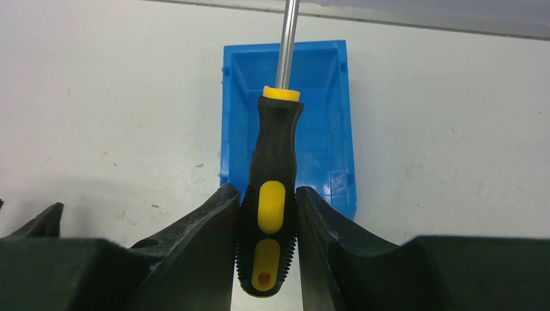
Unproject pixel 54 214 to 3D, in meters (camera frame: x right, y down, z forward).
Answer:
(-0.301, 0.082, 0.384)

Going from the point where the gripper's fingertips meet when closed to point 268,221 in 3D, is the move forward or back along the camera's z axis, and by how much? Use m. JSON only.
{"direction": "back", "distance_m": 0.025}

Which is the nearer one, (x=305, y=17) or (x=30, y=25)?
(x=305, y=17)

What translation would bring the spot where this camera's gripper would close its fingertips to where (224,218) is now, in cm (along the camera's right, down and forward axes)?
(-1.4, 0.4, -4.8)

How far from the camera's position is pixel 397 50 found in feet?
1.48

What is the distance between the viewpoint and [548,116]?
0.42 m

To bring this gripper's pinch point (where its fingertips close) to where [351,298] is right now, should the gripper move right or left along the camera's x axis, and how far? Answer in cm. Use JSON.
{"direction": "right", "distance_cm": 1.9}

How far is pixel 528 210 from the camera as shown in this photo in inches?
15.53

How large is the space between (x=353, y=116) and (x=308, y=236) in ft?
1.20

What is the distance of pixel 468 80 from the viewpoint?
0.43 meters

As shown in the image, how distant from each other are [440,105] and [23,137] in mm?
679

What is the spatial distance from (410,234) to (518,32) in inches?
14.66

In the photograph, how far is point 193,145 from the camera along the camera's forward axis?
1.459 feet

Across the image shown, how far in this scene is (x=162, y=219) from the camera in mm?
427

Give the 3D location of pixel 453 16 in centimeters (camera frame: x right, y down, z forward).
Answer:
(29.8, -22.9, 45.8)

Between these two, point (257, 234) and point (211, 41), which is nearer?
point (257, 234)

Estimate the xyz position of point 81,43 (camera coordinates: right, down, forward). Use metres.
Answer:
(-0.339, -0.199, 0.493)

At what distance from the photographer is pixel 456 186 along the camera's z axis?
40.7 centimetres

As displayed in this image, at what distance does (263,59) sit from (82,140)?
332 mm

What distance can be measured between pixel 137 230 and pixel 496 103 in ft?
1.91

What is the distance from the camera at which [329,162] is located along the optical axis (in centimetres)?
42.2

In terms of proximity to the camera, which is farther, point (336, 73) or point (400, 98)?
point (400, 98)

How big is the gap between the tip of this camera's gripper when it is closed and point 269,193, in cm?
2.5

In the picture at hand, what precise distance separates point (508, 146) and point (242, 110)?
39.6 cm

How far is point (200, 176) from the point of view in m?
0.43

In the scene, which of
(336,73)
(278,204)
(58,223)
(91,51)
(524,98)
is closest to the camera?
(278,204)

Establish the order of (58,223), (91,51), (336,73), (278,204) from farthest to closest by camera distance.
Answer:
(91,51) → (58,223) → (336,73) → (278,204)
